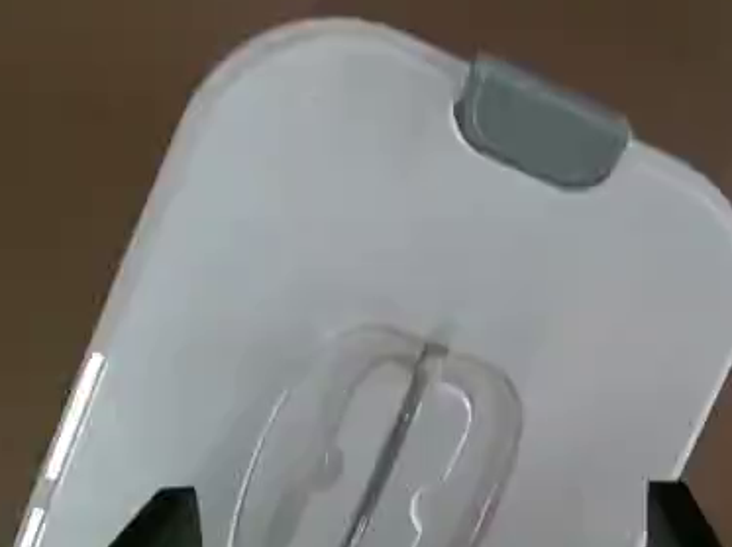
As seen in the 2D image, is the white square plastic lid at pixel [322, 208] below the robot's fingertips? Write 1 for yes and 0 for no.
0.
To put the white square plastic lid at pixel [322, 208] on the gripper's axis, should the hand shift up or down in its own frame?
Shift up.
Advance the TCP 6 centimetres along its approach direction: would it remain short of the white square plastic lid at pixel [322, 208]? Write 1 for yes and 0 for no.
1
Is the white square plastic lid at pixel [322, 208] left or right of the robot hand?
From what I can see, left.
